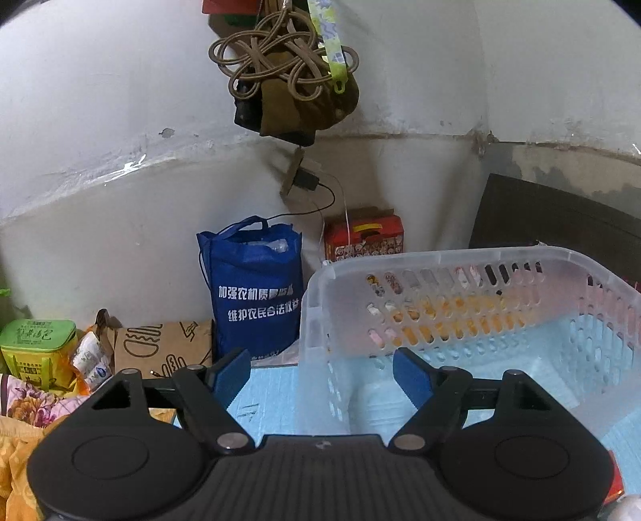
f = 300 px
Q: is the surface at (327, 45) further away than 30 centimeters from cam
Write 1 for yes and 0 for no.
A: 1
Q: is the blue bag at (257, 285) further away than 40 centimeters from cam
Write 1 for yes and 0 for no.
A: 1
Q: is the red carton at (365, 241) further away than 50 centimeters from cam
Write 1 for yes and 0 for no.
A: 1
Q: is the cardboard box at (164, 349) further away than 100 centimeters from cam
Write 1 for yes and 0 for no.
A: 0
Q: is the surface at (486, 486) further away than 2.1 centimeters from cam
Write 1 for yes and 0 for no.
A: 1
